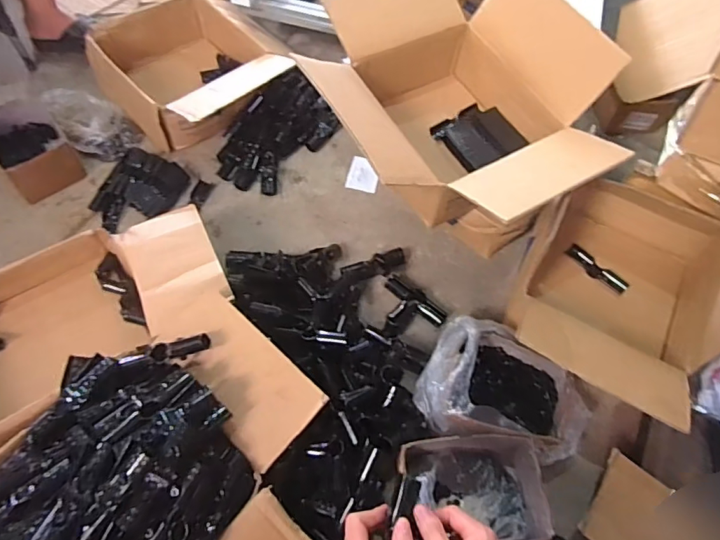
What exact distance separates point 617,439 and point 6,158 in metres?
1.273

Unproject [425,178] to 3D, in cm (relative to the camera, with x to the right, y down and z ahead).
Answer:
(10.3, -14.3, 78.6)

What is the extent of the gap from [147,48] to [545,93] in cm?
95.3

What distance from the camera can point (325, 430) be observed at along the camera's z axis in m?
0.762

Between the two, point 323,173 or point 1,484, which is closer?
point 1,484

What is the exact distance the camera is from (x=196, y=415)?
0.655m

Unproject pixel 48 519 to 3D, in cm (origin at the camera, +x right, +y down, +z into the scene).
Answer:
(-34.8, 27.8, 56.8)

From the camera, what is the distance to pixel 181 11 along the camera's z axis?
4.154ft

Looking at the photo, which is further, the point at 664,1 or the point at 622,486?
the point at 664,1

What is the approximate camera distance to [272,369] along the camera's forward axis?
72.8 centimetres

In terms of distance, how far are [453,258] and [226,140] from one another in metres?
0.564

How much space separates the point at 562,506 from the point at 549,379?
7.87 inches

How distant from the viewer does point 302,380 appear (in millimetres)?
725

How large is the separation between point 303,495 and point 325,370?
189mm

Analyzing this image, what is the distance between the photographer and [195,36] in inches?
51.88

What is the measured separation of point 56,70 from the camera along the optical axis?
1.278m

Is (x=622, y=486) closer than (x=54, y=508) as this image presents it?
No

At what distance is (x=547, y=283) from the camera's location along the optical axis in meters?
0.988

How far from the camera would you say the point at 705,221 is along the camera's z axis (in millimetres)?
878

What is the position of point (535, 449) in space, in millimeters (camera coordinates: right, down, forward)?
(262, 268, 753)

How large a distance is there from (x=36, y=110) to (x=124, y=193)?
35.3 cm

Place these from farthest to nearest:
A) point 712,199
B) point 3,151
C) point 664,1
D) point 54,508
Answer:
1. point 664,1
2. point 3,151
3. point 712,199
4. point 54,508

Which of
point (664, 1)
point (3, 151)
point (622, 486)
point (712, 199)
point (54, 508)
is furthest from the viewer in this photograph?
point (664, 1)
